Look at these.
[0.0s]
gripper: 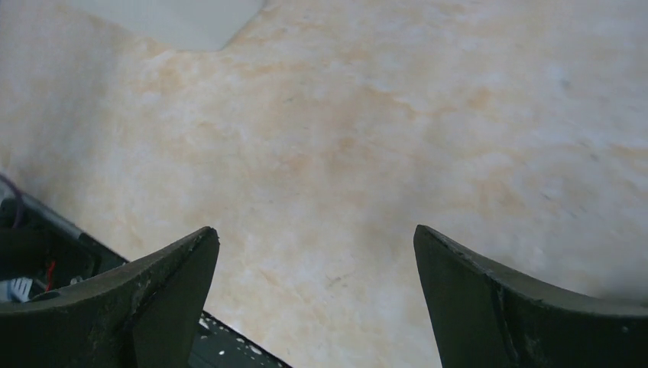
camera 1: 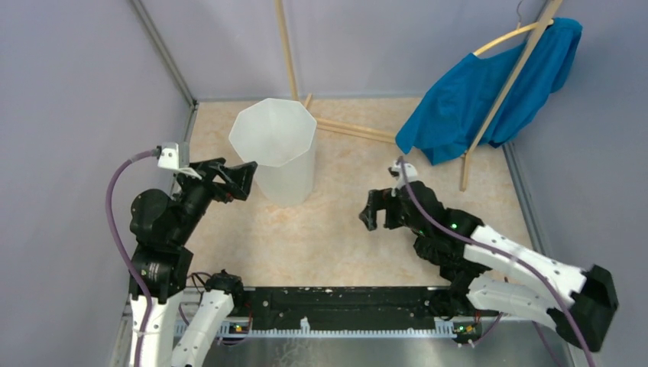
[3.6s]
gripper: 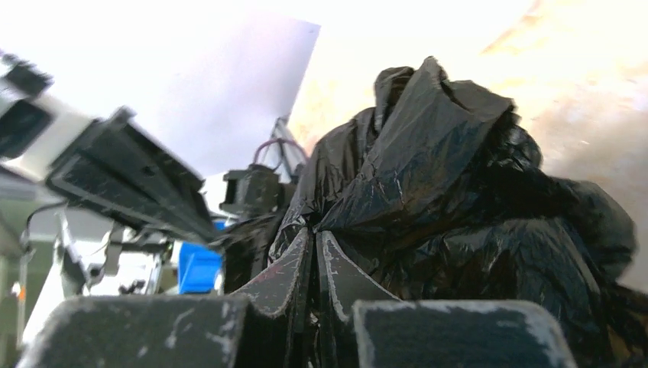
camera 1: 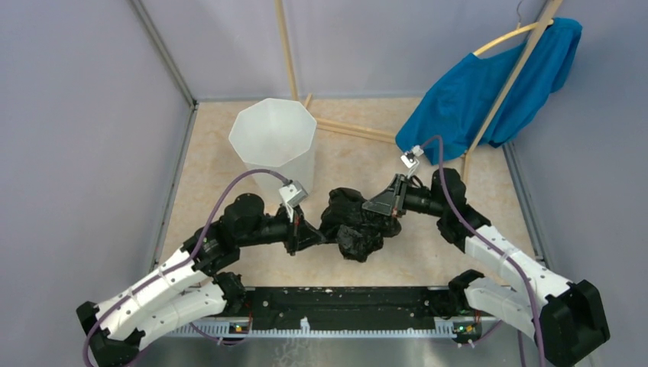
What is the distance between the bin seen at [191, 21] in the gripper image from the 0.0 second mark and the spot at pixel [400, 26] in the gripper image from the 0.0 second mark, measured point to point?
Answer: Roughly 22.7 centimetres.
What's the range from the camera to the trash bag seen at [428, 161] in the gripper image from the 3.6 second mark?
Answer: 15.5 centimetres or so.
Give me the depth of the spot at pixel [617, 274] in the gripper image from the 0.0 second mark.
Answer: Depth: 22.3 centimetres.
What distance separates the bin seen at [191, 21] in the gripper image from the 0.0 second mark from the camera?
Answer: Somewhere near 35.6 centimetres.
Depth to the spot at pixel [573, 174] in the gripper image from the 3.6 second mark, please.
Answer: About 24.3 centimetres from the camera.
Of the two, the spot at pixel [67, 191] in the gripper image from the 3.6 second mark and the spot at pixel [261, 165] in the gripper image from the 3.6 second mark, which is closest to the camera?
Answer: Should be the spot at pixel [67, 191] in the gripper image from the 3.6 second mark.
